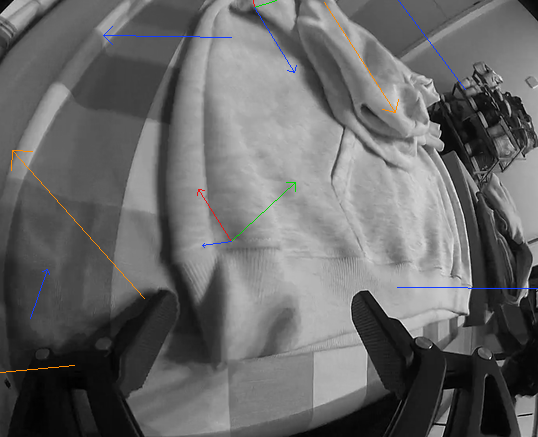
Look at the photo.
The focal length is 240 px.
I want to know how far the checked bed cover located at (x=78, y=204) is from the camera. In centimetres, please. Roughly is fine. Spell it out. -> Ten centimetres
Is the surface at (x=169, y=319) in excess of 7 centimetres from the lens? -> Yes
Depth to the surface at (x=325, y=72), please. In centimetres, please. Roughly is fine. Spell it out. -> Twenty-four centimetres
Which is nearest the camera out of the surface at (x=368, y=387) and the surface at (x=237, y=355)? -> The surface at (x=237, y=355)
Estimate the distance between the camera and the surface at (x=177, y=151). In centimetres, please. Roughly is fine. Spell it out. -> Thirteen centimetres
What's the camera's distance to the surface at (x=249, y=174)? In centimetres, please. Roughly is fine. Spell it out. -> Fifteen centimetres
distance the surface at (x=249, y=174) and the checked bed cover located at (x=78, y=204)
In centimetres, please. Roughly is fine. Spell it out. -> Eleven centimetres
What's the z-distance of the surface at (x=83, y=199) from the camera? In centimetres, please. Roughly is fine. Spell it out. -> Ten centimetres
